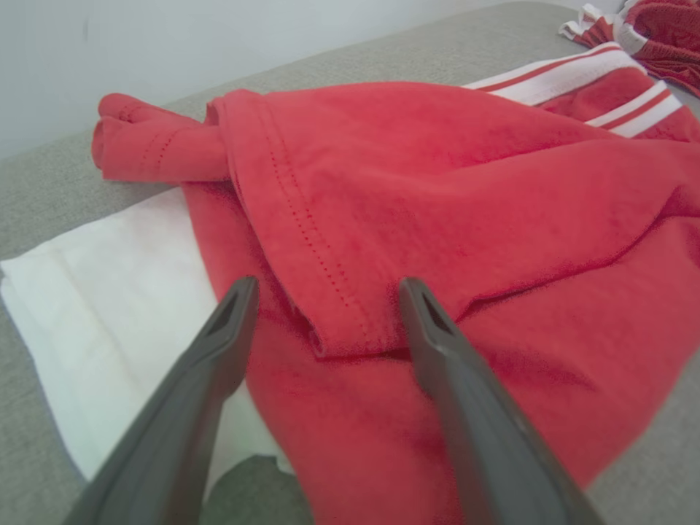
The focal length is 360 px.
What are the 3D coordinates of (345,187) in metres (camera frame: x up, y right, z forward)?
(0.024, -0.002, 0.117)

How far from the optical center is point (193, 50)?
37.4 cm

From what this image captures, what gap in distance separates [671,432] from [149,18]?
47.3 centimetres

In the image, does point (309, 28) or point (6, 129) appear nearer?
point (6, 129)

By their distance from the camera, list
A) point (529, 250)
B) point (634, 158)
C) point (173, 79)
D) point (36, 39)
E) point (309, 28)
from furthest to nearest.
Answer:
point (309, 28), point (173, 79), point (36, 39), point (634, 158), point (529, 250)

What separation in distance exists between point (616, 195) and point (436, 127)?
0.233 ft

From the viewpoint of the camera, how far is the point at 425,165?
14.1cm

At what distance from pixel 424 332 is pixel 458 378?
0.048 ft

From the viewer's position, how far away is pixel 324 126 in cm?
13.5

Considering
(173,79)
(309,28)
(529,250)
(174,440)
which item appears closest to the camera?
(174,440)

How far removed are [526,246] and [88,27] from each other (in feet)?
1.32

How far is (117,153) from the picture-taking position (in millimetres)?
126

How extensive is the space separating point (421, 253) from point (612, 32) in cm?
31.6

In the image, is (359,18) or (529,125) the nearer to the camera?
(529,125)

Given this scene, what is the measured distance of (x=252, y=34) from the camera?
40.8cm

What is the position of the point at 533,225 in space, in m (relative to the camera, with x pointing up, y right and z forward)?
(0.013, 0.063, 0.127)

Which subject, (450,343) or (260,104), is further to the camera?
(260,104)

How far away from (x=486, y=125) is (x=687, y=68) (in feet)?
0.83

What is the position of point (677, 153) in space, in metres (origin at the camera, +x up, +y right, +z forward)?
(0.044, 0.132, 0.150)

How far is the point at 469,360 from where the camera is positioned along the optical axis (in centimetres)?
7.4

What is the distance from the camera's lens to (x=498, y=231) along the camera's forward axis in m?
0.12

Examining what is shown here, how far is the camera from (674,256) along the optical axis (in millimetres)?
134

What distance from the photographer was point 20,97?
0.29m
